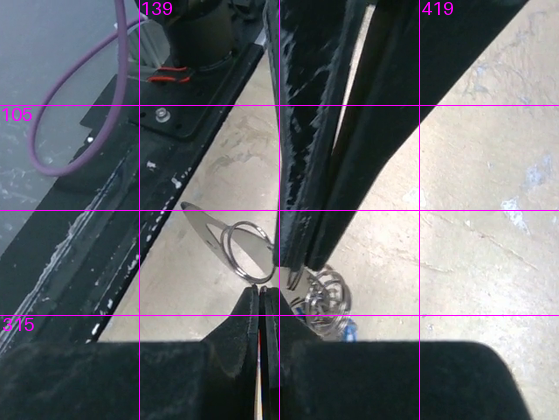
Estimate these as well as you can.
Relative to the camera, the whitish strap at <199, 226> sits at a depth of 30.7cm.
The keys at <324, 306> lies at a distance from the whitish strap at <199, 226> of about 11.8cm.
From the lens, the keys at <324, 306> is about 26.5cm away.
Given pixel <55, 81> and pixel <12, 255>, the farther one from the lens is pixel <55, 81>.
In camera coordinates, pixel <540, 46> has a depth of 35.1cm.
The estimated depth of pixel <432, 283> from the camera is 26.9cm.
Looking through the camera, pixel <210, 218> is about 30.8cm away.
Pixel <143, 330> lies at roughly 27.5cm from the camera.
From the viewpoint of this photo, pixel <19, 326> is 27.9cm away.
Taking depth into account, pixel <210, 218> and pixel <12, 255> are 16.8cm apart.
